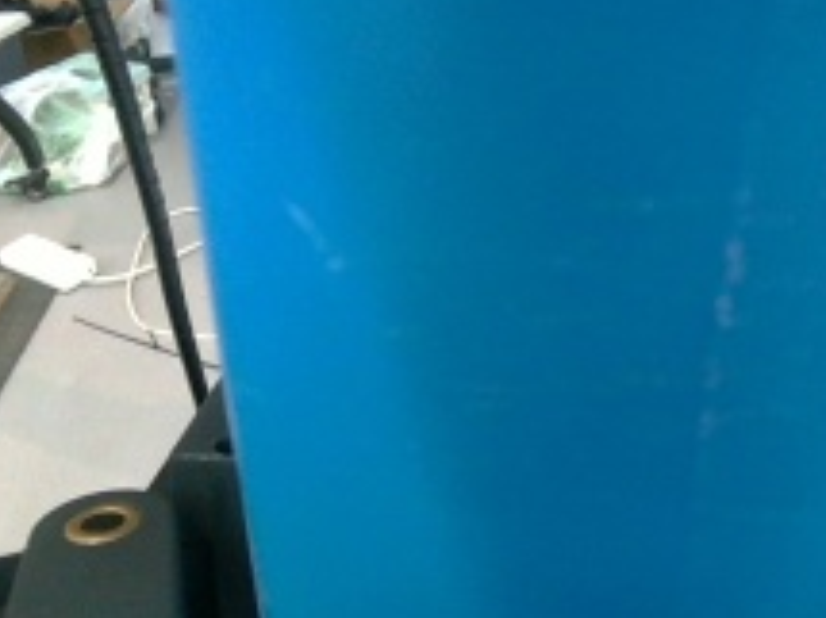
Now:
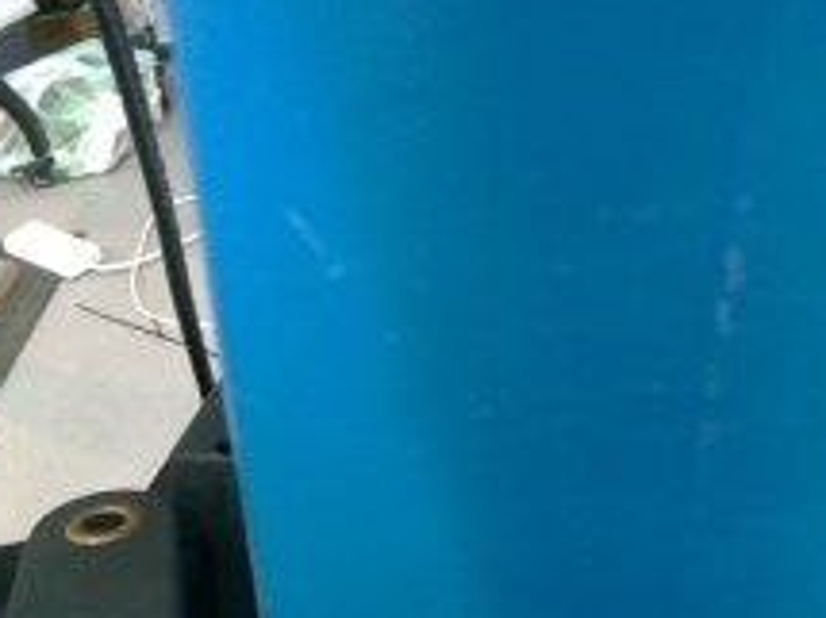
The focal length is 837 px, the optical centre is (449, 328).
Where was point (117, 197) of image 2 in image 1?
[112, 209]
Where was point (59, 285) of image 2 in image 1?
[55, 298]
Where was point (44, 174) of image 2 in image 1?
[39, 187]
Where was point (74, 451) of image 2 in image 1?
[70, 463]
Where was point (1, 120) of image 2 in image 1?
out of view
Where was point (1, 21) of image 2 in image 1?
out of view
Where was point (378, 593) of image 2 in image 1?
[377, 577]
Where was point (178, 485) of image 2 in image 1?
on the gripper
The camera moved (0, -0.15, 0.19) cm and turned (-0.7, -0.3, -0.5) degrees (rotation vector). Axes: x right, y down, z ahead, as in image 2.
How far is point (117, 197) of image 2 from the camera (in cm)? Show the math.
In image 1: (112, 209)
Lens distortion: small
Corrected for the turn = (112, 209) rotated by (0.7, 0.3, 0.5) degrees = (118, 196)
Parallax in x = 118 - 117 = 1 px, too small to triangulate
Estimated depth ≈ 204.7 cm
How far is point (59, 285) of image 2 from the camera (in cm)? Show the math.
In image 1: (55, 298)
Lens distortion: small
Corrected for the turn = (55, 298) rotated by (0.7, 0.3, 0.5) degrees = (60, 284)
Parallax in x = 60 - 59 = 1 px, too small to triangulate
Estimated depth ≈ 174.7 cm
